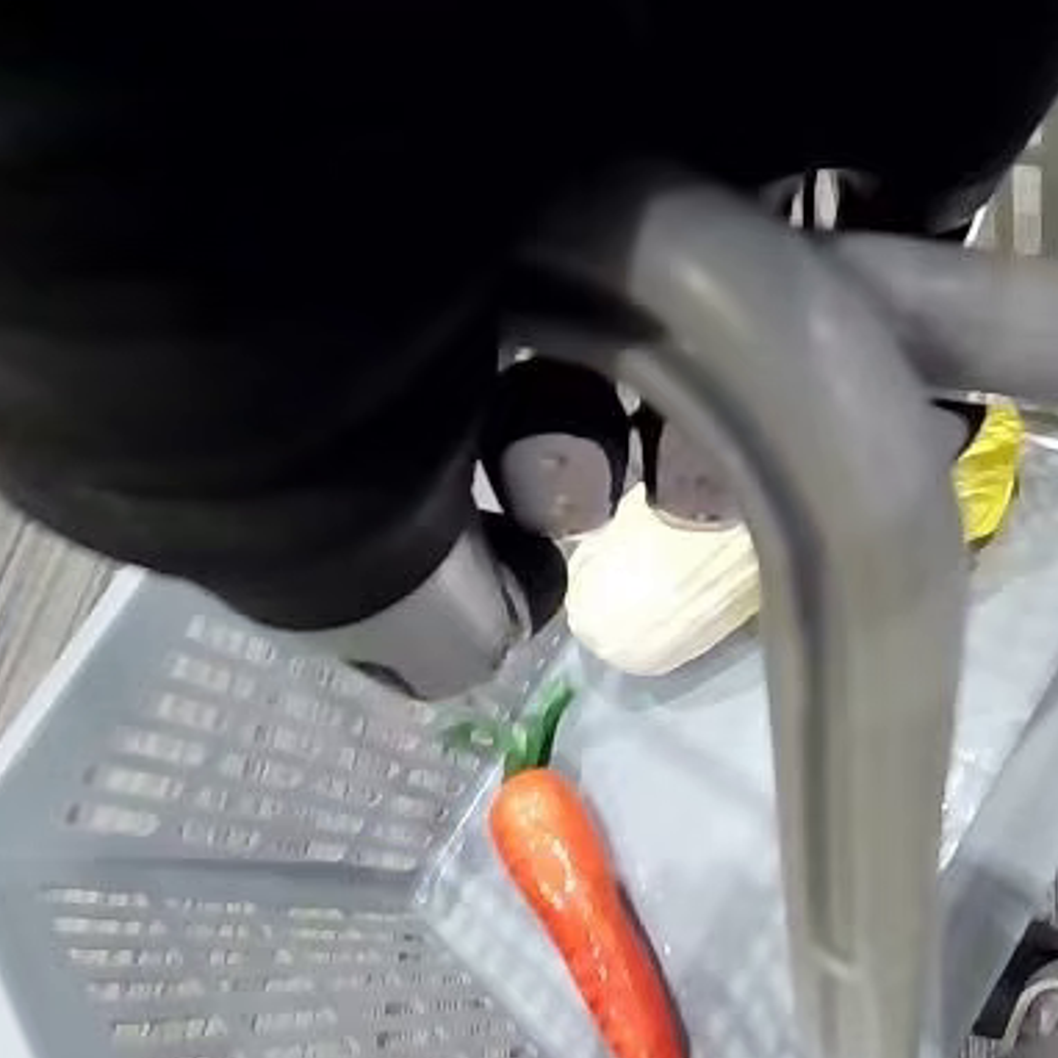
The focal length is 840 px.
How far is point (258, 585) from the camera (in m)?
0.076
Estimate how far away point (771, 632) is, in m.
0.072
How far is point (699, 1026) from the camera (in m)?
0.349
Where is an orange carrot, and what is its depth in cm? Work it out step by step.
Location: (588, 929)
Edge pixels: (567, 968), (640, 928)
Size in pixels = sqrt((640 - 567)^2 + (968 - 928)^2) = 83 px
Physical size ≈ 3.5 cm
Distance from the camera = focal length * physical size / size in pixels = 840 * 3.5 / 83 = 35.4 cm
